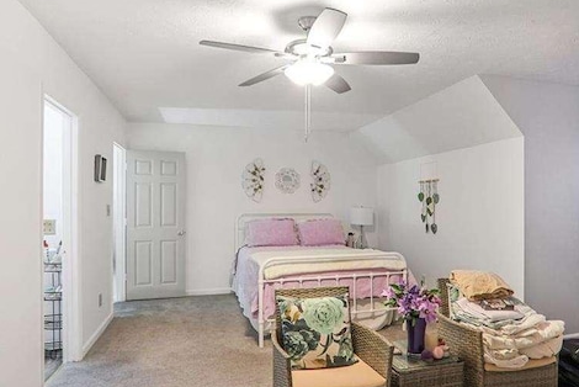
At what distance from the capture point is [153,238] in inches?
221

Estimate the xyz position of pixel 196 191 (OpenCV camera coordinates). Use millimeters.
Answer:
(-1286, -23, 5937)

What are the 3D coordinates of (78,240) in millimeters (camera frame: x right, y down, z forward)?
(-1644, 373, 3378)

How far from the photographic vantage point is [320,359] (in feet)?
7.16

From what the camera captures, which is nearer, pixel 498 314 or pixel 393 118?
pixel 498 314

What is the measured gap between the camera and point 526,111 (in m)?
3.59

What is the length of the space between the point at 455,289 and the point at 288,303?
1.16 meters

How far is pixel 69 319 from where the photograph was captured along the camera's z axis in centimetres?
338

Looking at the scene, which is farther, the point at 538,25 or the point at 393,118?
the point at 393,118

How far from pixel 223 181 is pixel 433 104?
10.1 ft

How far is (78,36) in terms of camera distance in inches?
111

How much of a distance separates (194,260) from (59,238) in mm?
2250

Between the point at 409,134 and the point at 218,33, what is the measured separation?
308 centimetres

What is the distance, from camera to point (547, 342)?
89.4 inches

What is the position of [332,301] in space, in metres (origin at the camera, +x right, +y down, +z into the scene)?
(0.24, 0.61, 2.37)

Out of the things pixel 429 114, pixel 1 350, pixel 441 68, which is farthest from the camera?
pixel 429 114

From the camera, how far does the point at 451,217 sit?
4.63 meters

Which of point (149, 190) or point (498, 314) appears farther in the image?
point (149, 190)

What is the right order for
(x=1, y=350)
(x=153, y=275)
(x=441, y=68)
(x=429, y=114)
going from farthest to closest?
(x=153, y=275) > (x=429, y=114) > (x=441, y=68) > (x=1, y=350)

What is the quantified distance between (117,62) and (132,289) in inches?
126

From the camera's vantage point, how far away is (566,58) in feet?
9.96

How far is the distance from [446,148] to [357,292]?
200 centimetres

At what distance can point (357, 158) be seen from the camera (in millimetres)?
6523
